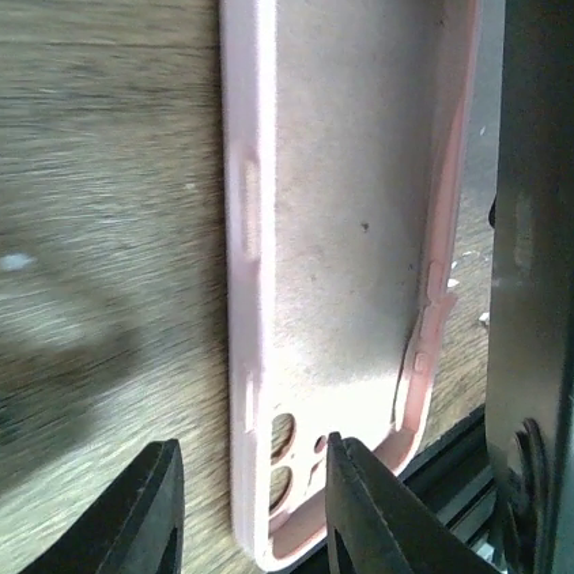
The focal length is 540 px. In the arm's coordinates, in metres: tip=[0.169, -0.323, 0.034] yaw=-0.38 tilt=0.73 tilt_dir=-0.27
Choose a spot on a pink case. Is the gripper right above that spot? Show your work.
Pink case: at (350, 41)
Spot straight below the gripper: (169, 405)
Offset right in the image ≈ 0.054 m
Offset up in the image ≈ 0.073 m
Image right, in the arm's axes = (cos(yaw), sin(yaw)) = (cos(-0.38), sin(-0.38)) = (0.929, -0.371)
Image up, in the arm's axes = (-sin(yaw), cos(yaw)) = (0.371, 0.929)
Move = offset right · image right + offset up · image up = 0.054 · (0.929, -0.371) + 0.073 · (0.371, 0.929) = (0.077, 0.048) m
Goal = tip + move = (0.169, -0.323) + (0.077, 0.048) = (0.246, -0.275) m
Distance to move = √(0.077² + 0.048²) = 0.091 m
Lined up (within 0.02 m)? 0.091 ≥ 0.02, so no
